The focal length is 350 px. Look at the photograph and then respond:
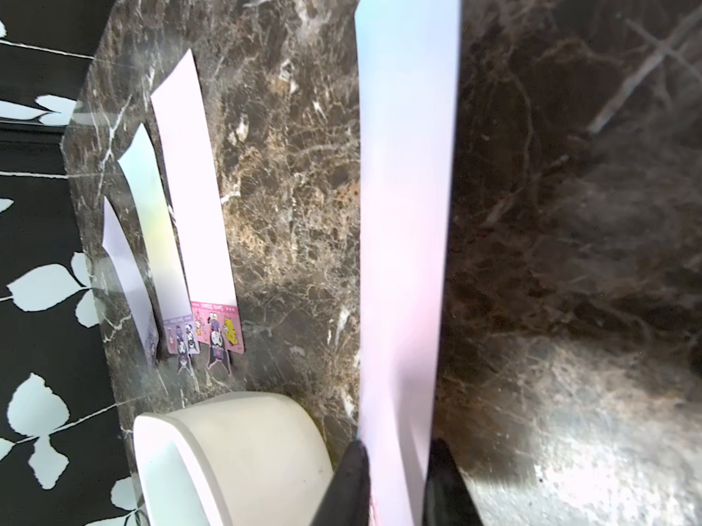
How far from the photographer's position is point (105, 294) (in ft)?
2.05

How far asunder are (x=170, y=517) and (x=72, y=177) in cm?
62.0

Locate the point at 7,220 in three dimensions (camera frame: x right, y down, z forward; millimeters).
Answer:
(-603, -72, 693)

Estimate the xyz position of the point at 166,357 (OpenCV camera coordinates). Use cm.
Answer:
(-20.8, 10.1, 42.9)

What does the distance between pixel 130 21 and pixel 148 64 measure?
50 mm

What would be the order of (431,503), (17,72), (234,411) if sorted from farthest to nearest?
(17,72) > (234,411) > (431,503)

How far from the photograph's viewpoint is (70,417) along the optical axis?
73.8 centimetres

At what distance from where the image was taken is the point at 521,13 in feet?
0.31

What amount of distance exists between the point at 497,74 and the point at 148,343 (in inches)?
19.41

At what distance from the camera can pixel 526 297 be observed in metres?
0.11

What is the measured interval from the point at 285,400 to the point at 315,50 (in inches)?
7.20

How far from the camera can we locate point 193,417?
0.640ft

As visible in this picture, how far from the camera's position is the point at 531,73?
0.314 ft

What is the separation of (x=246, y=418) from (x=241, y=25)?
8.12 inches

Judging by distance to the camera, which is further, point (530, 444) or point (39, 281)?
point (39, 281)

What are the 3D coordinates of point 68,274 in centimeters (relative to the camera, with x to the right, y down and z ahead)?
(-53.8, 1.9, 74.1)

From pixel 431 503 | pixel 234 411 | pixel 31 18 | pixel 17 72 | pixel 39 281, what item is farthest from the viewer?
pixel 39 281

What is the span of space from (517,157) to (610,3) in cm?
4.1

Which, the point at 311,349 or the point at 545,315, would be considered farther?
the point at 311,349

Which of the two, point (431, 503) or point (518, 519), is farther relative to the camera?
point (518, 519)

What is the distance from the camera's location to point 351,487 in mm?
78

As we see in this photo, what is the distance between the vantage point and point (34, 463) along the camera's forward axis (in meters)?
0.70

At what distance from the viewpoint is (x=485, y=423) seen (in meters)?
0.13
